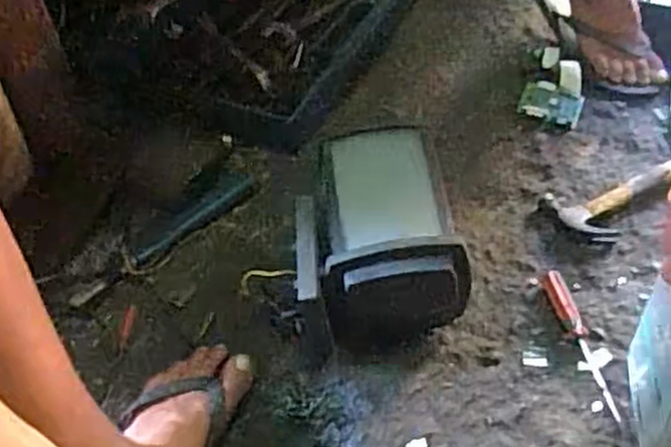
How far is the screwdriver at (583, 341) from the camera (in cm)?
82.9
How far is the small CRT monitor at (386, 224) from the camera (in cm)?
84.7
